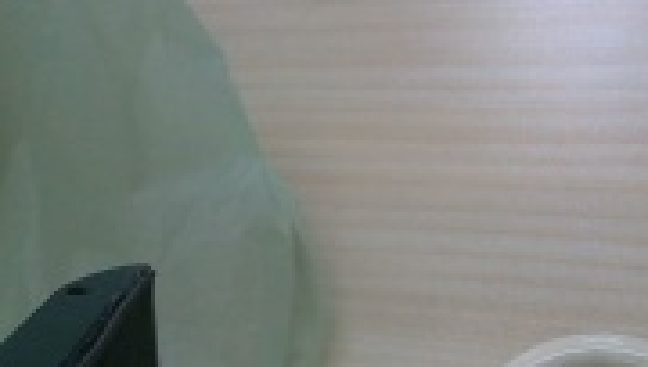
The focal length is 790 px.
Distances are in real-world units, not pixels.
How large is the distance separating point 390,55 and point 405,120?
0.107 ft

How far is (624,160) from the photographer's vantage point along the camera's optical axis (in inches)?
8.50

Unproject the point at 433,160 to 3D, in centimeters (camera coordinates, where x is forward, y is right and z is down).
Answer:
(23.5, 3.3, -0.7)

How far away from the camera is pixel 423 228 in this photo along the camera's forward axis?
0.724 ft

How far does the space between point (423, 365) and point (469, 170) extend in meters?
0.064

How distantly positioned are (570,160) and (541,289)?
0.144 feet

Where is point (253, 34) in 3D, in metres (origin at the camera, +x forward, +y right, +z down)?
(0.303, -0.026, -0.055)

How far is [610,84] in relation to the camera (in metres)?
0.235

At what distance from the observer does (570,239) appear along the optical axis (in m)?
0.204

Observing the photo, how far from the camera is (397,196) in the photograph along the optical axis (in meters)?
0.230

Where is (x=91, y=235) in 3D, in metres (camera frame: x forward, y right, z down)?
(0.177, -0.052, 0.012)

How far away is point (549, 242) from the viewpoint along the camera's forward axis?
8.08 inches

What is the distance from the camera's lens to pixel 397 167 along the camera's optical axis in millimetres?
238

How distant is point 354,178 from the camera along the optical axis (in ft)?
0.788

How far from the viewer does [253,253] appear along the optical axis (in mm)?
200

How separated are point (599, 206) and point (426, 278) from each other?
0.165ft

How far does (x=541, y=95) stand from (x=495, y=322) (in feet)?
0.263
